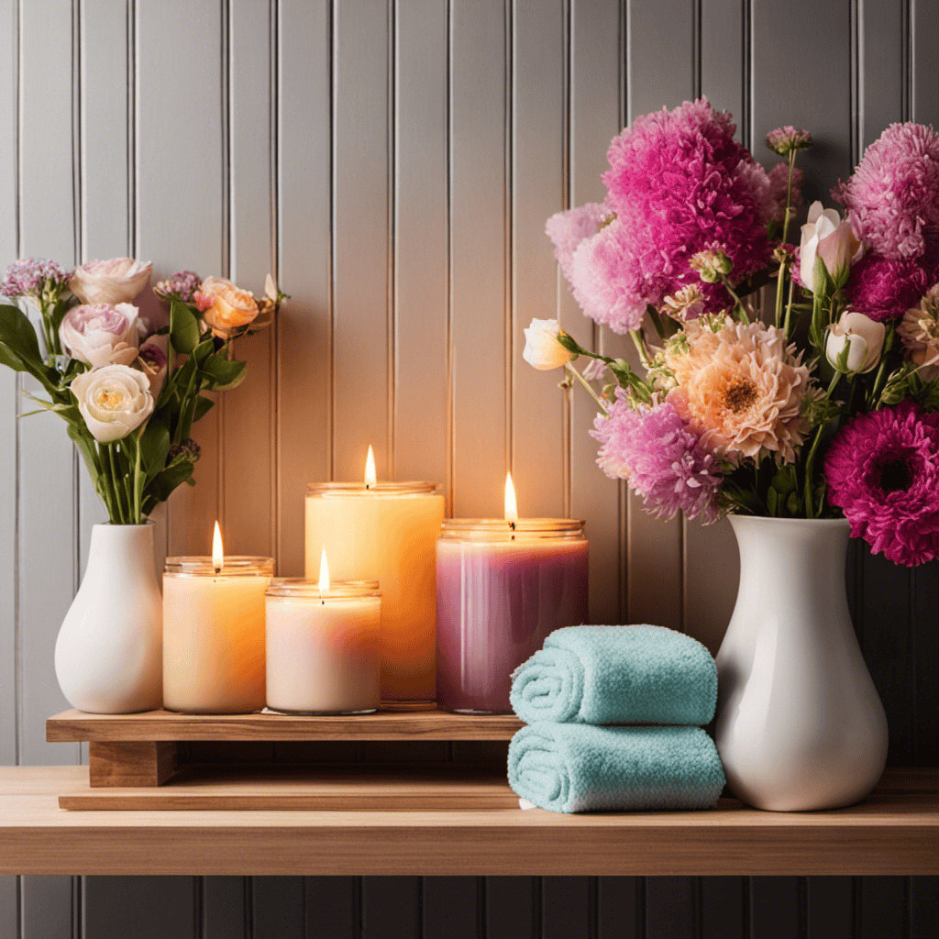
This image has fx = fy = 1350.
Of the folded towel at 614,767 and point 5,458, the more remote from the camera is point 5,458.
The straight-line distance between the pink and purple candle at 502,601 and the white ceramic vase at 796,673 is 21 cm.
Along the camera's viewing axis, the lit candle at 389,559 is 101 cm out.
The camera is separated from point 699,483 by 89 cm.
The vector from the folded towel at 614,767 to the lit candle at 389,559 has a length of 23 cm.
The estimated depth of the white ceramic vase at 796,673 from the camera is 91 cm.
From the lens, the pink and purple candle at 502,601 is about 97 cm away.
